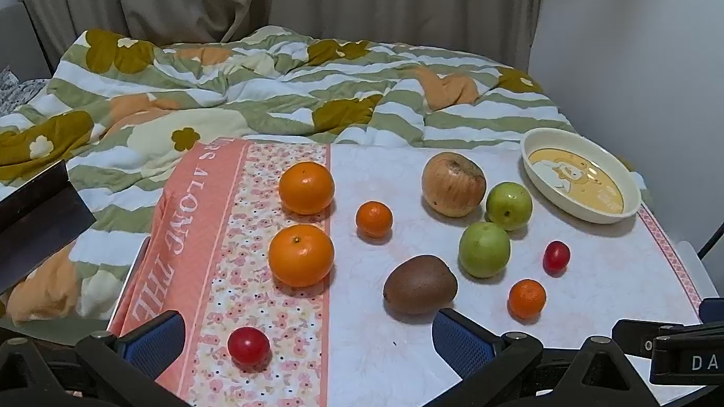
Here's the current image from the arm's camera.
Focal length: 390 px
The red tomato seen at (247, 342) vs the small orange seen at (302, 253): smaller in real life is the red tomato.
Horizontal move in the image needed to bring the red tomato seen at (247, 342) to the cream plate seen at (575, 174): right.
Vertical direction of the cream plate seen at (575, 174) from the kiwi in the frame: up
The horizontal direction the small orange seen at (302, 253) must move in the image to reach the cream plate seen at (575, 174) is right.
